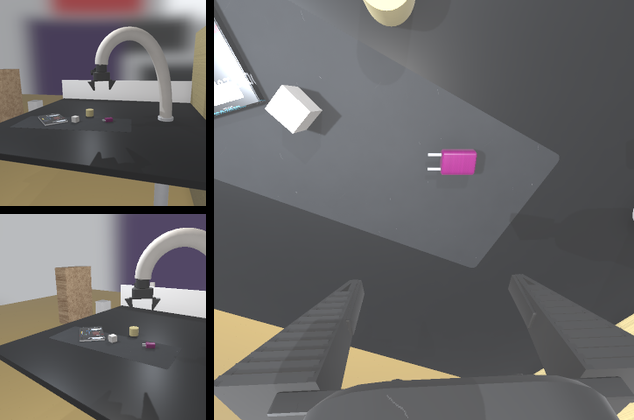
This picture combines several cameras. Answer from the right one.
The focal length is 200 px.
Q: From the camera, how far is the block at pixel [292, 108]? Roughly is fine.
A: approx. 8 in
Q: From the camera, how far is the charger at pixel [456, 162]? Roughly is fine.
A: approx. 10 in
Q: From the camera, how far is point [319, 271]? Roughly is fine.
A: approx. 14 in
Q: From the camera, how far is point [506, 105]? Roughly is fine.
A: approx. 10 in
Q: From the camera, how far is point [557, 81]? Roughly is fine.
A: approx. 10 in
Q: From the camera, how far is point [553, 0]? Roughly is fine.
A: approx. 8 in
